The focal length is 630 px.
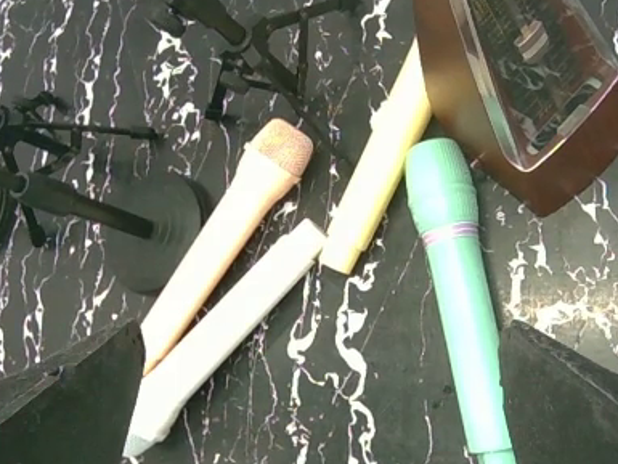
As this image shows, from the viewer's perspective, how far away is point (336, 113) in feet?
1.657

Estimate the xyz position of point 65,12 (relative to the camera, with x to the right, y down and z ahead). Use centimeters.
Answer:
(-26.7, -24.1, 70.0)

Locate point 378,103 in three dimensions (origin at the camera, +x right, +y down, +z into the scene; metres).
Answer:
(0.053, -0.099, 0.489)

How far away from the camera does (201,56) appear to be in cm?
58.7

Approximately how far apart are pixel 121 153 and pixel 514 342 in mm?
532

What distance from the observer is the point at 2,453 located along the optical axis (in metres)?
0.084

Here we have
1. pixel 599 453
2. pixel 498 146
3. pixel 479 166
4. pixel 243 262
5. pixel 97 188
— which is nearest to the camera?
pixel 599 453

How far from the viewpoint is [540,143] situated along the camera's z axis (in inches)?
13.75

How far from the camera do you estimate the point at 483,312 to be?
1.262ft

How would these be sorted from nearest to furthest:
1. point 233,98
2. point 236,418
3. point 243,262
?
1. point 236,418
2. point 243,262
3. point 233,98

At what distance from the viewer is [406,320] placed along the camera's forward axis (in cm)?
43.7

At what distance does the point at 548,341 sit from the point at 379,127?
336 mm

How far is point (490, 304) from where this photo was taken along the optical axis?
390mm

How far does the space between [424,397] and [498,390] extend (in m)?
0.062

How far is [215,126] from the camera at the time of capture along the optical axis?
559 millimetres

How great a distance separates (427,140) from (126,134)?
298 mm

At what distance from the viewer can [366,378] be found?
44.0cm

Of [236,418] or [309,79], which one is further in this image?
[309,79]

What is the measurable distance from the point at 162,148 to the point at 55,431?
1.649 ft

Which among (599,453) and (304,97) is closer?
(599,453)

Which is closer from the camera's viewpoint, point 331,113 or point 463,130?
point 463,130

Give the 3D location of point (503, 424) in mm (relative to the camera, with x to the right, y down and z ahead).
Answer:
(115, 114, 364)

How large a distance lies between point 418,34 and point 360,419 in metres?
0.258
